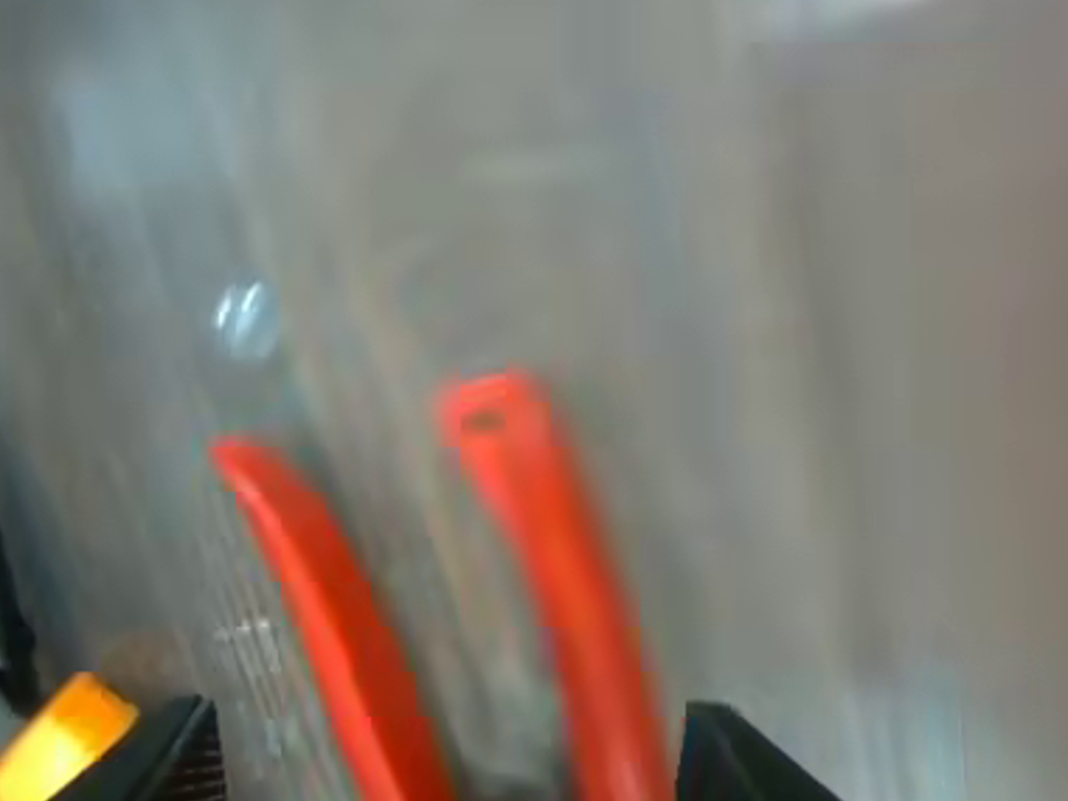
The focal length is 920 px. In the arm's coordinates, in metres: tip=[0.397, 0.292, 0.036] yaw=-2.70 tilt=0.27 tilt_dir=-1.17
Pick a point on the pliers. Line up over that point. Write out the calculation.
Pliers: at (501, 431)
Where the gripper would land: (449, 592)
Offset right in the image ~ 0.008 m
Offset up in the image ~ 0.026 m
Image right, in the arm's axes = (cos(yaw), sin(yaw)) = (cos(-2.70), sin(-2.70)) = (-0.904, -0.427)
Image up, in the arm's axes = (-sin(yaw), cos(yaw)) = (0.427, -0.904)
Move = offset right * image right + offset up * image up = 0.008 * (-0.904, -0.427) + 0.026 * (0.427, -0.904) = (0.004, -0.027) m
New position = tip + move = (0.397, 0.292) + (0.004, -0.027) = (0.401, 0.265) m
Length of the move = sqrt(0.004**2 + (-0.027)**2) = 0.027 m
Lined up to begin with (within 0.02 m)? 0.027 >= 0.02, so no
